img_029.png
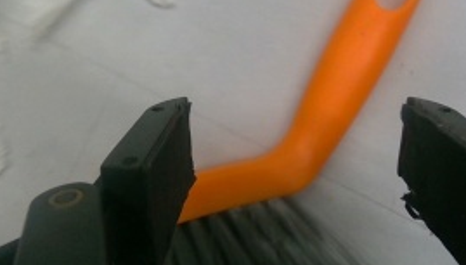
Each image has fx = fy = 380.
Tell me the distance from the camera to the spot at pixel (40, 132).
About 17.5 cm
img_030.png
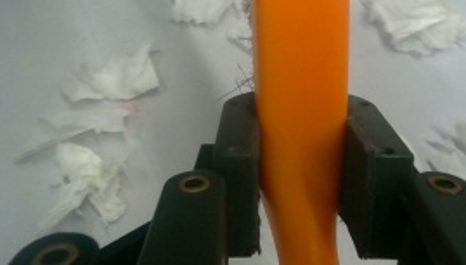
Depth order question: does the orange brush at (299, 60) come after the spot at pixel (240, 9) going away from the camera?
No
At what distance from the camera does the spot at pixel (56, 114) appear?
About 22.5 cm
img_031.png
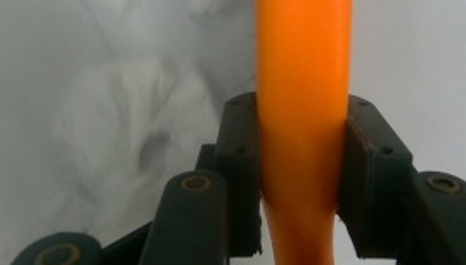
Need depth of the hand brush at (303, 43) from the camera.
About 8.1 cm
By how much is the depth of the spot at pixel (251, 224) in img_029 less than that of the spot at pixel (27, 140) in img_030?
6.3 cm
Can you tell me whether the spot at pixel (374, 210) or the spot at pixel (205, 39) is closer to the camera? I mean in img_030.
The spot at pixel (374, 210)
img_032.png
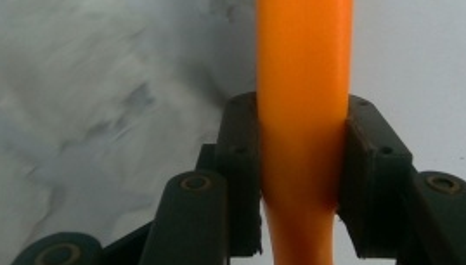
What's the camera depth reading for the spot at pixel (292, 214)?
About 9.4 cm
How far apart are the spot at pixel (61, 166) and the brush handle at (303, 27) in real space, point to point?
About 10.5 cm
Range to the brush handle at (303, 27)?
About 8.0 cm
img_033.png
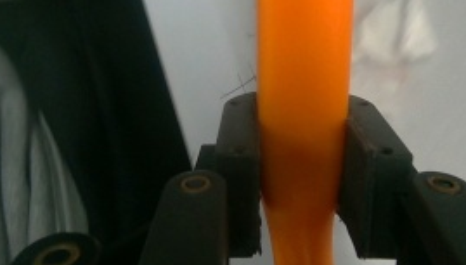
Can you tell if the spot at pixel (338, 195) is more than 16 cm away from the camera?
No
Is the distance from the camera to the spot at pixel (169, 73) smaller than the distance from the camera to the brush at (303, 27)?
No
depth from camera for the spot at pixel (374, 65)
About 17.2 cm
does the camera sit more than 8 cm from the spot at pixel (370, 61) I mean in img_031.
Yes
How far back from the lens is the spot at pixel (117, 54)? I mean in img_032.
About 13.7 cm
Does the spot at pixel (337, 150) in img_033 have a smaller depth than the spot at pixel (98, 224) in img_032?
Yes
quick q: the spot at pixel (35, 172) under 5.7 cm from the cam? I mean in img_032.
No
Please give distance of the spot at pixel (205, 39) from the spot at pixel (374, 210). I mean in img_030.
About 19.2 cm
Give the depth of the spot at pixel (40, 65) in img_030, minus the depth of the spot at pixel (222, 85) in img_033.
4.4 cm
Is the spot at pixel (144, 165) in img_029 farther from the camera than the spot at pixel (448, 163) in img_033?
No
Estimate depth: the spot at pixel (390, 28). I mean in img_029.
About 13.8 cm
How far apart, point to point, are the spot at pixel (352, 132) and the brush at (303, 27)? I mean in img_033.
About 2.6 cm
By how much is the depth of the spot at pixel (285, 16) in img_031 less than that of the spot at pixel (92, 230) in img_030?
11.7 cm
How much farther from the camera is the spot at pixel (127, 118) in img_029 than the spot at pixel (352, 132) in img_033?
8.5 cm
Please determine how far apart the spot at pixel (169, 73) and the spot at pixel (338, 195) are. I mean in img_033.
About 13.6 cm
